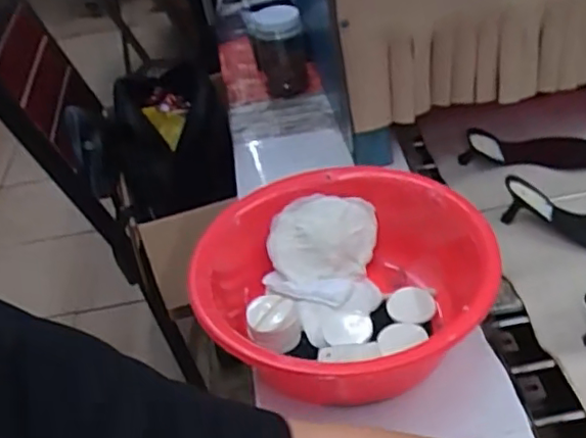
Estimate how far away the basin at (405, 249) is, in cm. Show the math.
Edges: (188, 280), (501, 280)
Real span ≈ 31.0 cm
Span in the image = 501 - 188 = 313 px
Focal length ≈ 620 px
Depth = focal length · real span / span in the image = 620 · 31.0 / 313 = 61.4 cm
